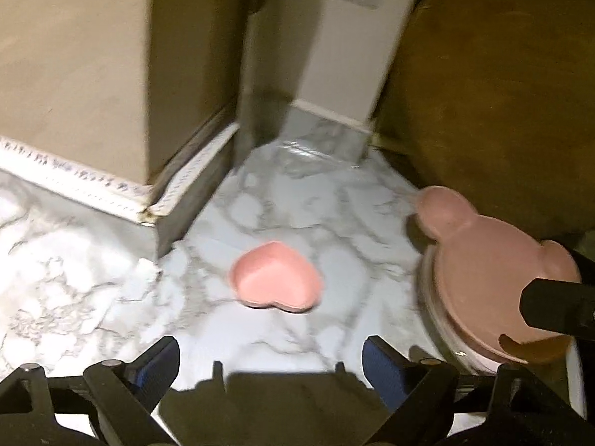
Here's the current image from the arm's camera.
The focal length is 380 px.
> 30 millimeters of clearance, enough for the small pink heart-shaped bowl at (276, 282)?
No
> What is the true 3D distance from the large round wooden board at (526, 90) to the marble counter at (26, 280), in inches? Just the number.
20.4
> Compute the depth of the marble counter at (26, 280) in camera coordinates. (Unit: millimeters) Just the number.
275
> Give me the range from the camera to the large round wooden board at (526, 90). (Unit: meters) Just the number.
0.298
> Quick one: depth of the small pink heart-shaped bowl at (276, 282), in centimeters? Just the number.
32.1
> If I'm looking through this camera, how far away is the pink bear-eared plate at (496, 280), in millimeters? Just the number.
347
